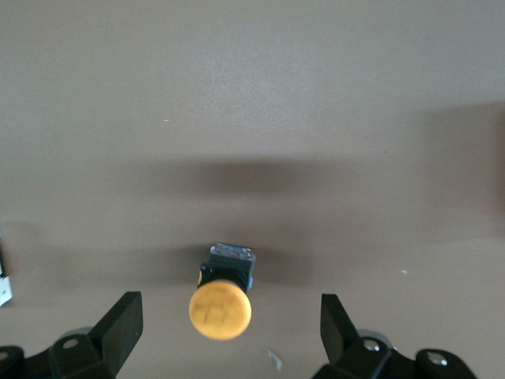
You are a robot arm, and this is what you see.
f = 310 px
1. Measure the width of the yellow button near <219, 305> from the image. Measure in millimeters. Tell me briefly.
The true width of the yellow button near <219, 305> is 38 millimeters.
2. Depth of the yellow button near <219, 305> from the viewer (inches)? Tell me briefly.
The distance between the lens and the yellow button near <219, 305> is 7.3 inches.
